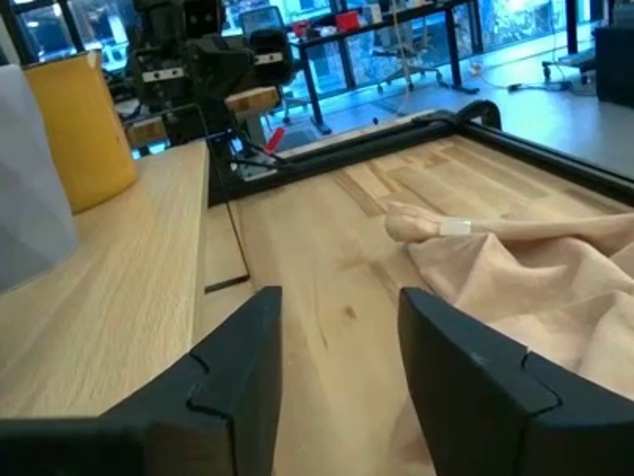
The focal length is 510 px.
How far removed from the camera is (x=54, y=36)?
4374 mm

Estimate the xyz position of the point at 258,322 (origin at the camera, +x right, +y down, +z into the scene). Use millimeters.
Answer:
(-10, 14, 84)

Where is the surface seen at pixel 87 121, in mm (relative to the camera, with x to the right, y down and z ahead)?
(-152, -77, 330)

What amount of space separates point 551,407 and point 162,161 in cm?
38.8

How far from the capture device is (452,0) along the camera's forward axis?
4.522 meters

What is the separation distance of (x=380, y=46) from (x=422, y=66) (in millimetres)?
460

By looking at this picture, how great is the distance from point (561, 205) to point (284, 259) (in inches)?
11.06

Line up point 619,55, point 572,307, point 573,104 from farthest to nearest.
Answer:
point 573,104 → point 619,55 → point 572,307

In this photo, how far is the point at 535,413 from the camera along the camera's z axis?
0.061 m

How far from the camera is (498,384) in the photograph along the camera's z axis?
6.9cm

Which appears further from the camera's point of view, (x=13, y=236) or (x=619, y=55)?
(x=619, y=55)

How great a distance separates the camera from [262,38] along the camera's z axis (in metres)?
0.587

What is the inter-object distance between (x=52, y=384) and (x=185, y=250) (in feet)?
0.284

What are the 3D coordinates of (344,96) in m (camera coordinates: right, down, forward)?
(0.262, -1.368, 4.899)

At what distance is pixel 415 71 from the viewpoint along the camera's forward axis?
4.867 meters

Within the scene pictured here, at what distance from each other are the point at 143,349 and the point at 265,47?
19.59 inches

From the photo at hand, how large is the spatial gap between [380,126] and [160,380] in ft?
2.738

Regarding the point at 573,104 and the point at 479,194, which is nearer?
the point at 479,194

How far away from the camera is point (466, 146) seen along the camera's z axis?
728 mm

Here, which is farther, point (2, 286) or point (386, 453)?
point (386, 453)

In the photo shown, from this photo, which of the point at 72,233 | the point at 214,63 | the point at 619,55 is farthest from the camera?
the point at 619,55

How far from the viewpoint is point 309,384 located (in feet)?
1.165

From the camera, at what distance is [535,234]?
0.407 meters
